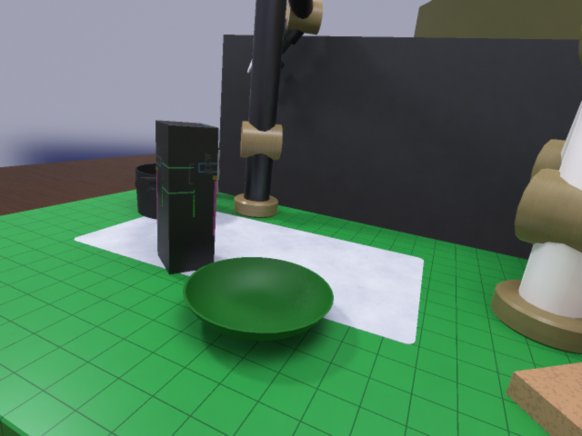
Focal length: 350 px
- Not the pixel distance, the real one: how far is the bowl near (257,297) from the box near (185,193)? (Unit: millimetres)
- 175 millimetres.
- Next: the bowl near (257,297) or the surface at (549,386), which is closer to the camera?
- The surface at (549,386).
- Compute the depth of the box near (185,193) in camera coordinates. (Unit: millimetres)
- 484 millimetres.
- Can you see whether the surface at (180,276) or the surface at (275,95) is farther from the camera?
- The surface at (275,95).
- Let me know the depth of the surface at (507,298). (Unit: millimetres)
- 468 millimetres.
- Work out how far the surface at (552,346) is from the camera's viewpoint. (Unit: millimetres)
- 424 millimetres.
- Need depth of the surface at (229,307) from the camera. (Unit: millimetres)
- 435 millimetres.
